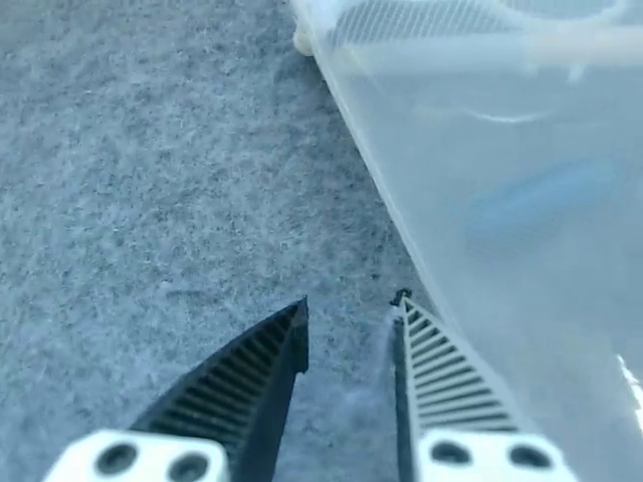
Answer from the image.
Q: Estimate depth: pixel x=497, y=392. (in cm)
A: About 9 cm
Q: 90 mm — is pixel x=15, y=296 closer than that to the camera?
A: No
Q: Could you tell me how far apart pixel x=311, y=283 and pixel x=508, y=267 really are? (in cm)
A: About 7 cm
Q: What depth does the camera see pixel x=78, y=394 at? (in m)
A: About 0.18 m
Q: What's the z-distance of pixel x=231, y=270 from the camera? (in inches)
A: About 7 in
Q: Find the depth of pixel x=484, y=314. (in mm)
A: About 134 mm
